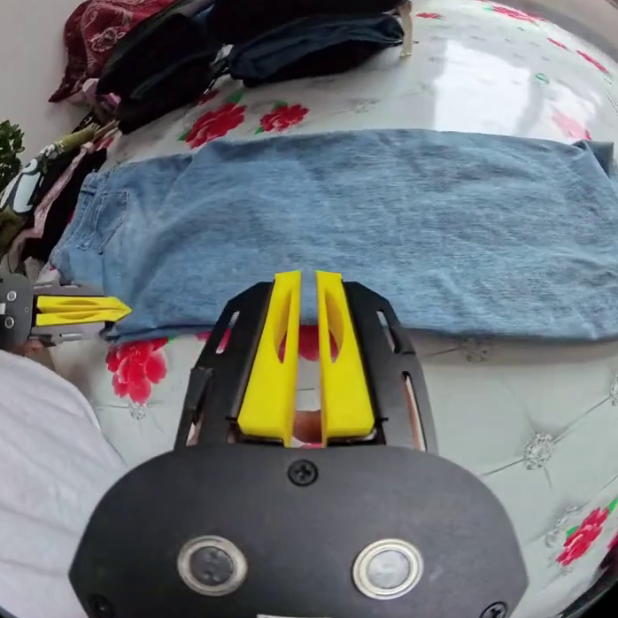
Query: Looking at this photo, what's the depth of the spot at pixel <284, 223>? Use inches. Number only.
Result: 9
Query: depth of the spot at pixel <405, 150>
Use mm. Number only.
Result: 227
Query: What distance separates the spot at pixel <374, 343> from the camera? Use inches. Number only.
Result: 3
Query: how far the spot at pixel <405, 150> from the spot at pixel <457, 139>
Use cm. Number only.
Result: 8
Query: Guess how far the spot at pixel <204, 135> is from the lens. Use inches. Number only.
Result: 14
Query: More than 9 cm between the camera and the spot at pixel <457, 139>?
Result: yes
